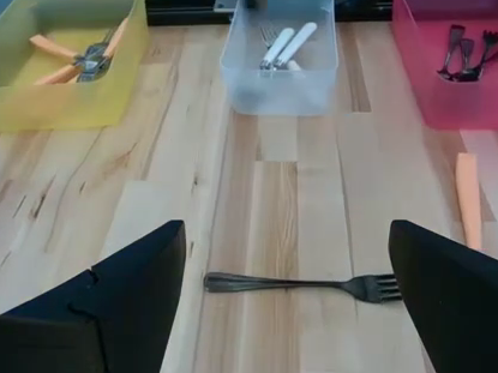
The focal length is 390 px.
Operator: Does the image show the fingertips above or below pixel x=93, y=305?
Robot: above
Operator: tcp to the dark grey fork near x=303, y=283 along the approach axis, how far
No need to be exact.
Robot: 7 inches
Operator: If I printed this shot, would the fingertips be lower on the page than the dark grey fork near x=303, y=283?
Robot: no
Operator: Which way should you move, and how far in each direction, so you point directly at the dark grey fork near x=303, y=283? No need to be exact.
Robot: right 1 inch, down 5 inches
